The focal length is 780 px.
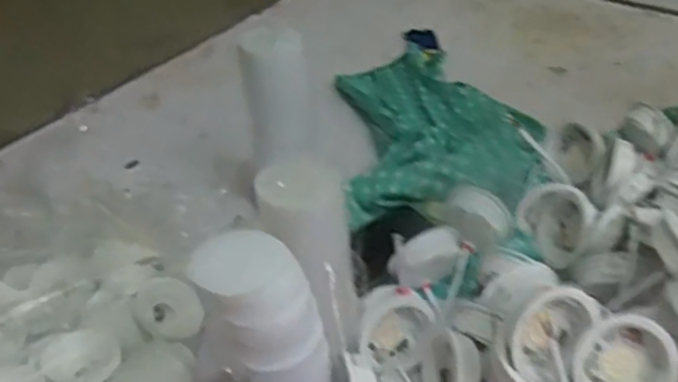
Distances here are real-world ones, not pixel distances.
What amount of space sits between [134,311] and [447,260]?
28.4 cm

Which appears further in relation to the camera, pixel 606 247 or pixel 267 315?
pixel 606 247

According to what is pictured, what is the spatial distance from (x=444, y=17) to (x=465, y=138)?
1.287ft

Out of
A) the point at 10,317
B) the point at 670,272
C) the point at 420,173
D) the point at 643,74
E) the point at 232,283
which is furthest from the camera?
the point at 643,74

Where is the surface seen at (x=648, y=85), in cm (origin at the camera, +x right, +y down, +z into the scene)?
(40.0, -13.7, 98.9)

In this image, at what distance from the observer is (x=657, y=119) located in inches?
30.74

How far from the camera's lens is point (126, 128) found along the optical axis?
1045mm

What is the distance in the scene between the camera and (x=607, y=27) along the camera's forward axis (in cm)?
114.3

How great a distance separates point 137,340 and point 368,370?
0.212 metres

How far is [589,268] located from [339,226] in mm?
235

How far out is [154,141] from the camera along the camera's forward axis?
1025mm

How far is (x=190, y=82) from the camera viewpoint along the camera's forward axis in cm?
110.0

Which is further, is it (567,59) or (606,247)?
(567,59)

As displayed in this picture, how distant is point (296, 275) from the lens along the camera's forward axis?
0.532 m

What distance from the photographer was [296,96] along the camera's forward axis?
76.2 cm

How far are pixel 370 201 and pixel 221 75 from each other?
0.376 metres

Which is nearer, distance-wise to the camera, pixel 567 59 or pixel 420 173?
pixel 420 173

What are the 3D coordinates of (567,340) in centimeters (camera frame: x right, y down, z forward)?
(16.8, 11.0, 55.5)

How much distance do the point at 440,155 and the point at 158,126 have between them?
40.2 centimetres

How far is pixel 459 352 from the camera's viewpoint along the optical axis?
0.590 metres

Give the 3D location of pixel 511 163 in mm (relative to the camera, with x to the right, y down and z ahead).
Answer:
(188, -30, 840)

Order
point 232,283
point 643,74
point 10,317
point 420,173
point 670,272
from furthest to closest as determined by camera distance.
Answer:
point 643,74 → point 420,173 → point 10,317 → point 670,272 → point 232,283

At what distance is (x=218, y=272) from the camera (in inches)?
20.02
